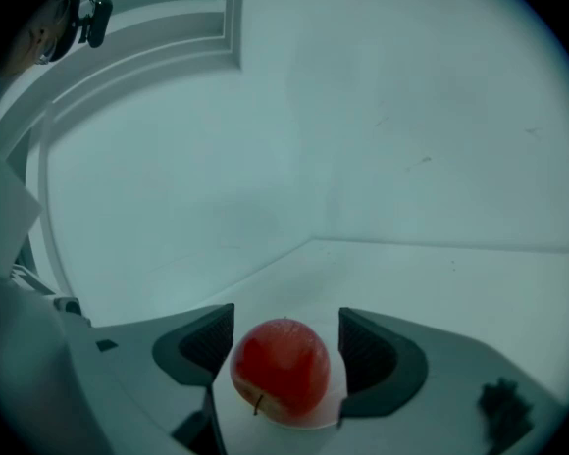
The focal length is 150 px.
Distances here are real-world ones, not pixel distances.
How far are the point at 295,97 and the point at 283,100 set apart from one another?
82mm

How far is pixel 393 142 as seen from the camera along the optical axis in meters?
0.211

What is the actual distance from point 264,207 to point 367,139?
36.2cm

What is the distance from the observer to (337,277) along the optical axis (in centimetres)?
30.0

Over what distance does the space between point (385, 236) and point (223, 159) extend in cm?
52.0

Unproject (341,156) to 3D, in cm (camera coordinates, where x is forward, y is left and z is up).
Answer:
(31.8, -13.4, 16.8)

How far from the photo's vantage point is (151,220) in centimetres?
34.7

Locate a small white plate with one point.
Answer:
(307, 423)

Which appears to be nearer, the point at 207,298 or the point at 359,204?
the point at 359,204

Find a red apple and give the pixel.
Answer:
(282, 368)

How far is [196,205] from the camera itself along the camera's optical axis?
40.8 centimetres

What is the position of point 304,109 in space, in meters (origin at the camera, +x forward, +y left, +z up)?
(0.323, -0.051, 0.304)

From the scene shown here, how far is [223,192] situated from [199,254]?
8.16 inches

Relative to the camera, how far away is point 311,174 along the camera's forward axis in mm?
428

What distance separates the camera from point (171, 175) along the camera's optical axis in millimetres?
373

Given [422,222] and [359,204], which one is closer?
[422,222]

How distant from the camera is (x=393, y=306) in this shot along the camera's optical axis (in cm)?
17.3

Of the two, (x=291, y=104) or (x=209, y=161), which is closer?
(x=291, y=104)

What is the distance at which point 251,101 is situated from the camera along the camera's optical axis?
0.443 metres
